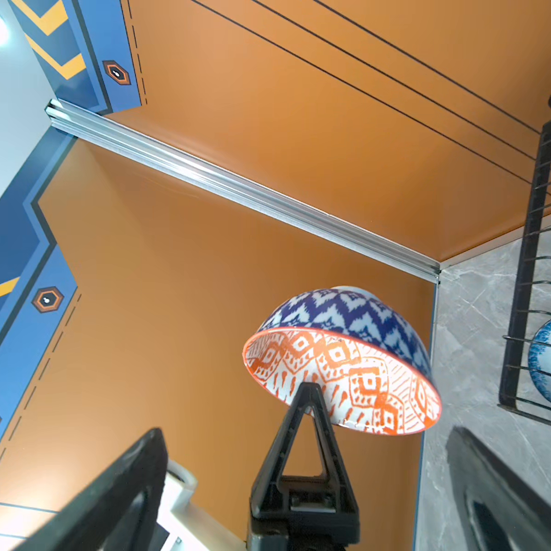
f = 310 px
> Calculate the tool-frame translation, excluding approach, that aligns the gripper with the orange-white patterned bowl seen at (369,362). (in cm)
4.7 to the right, 6.7 down
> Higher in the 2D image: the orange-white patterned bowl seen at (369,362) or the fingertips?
the orange-white patterned bowl seen at (369,362)
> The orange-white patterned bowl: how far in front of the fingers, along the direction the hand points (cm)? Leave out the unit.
10.4
